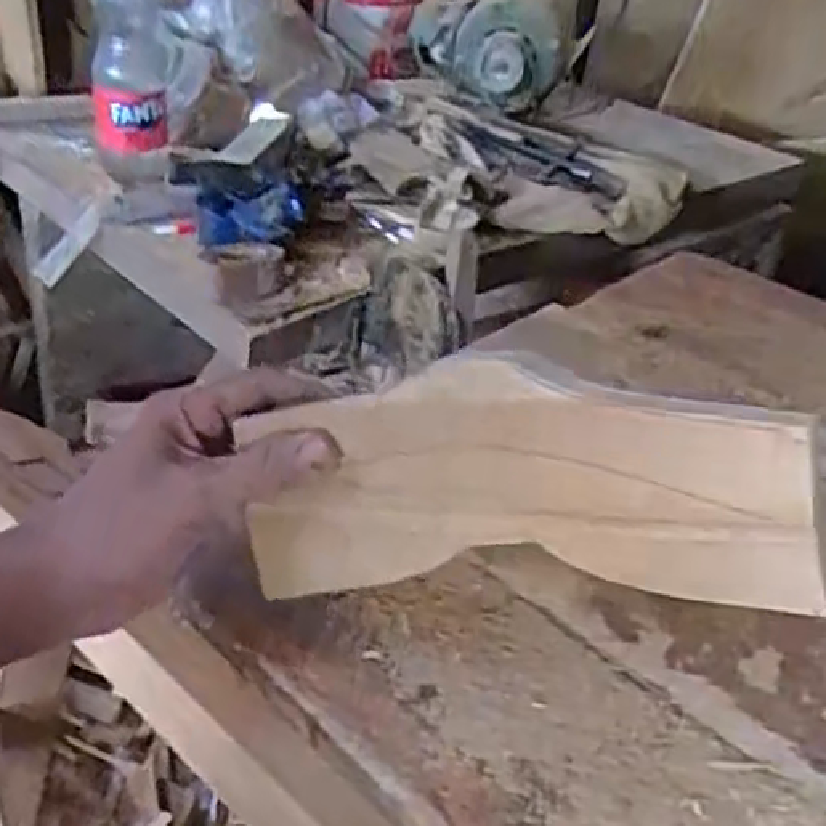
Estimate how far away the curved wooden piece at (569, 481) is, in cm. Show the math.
Edges: (234, 437), (812, 456)
Physical size ≈ 23.0 cm
Size in pixels = √((812 − 234)² + (456 − 437)²) = 578 px
Focal length ≈ 1020 px
Distance from the camera = focal length × physical size / size in pixels = 1020 × 23.0 / 578 = 40.6 cm
